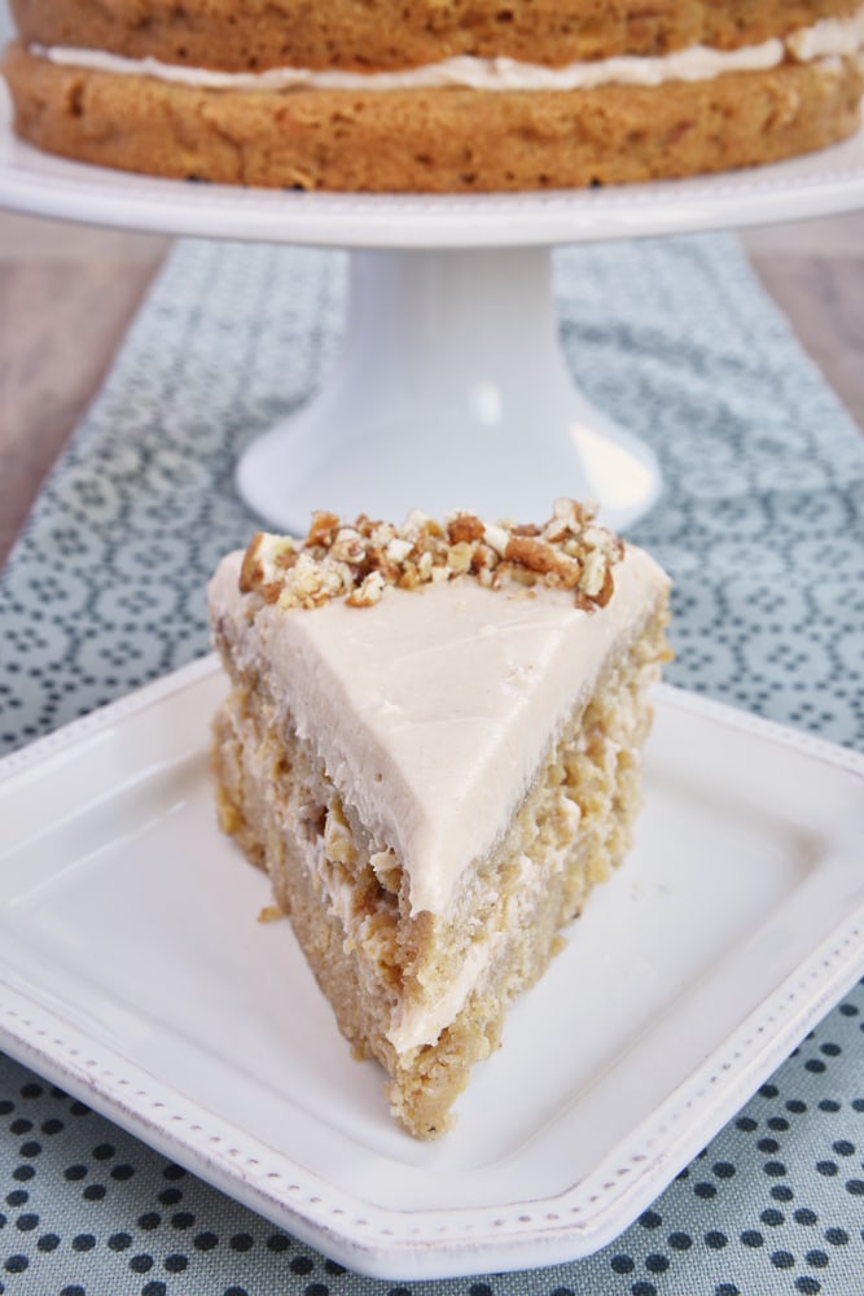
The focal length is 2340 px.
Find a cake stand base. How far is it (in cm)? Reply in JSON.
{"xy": [447, 403], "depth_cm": 65.7}
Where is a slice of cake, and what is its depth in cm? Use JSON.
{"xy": [433, 760], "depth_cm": 41.0}
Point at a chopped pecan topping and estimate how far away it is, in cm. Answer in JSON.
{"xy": [434, 556], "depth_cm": 46.8}
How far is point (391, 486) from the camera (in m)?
0.647
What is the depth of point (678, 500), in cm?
67.6
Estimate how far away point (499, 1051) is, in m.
0.431
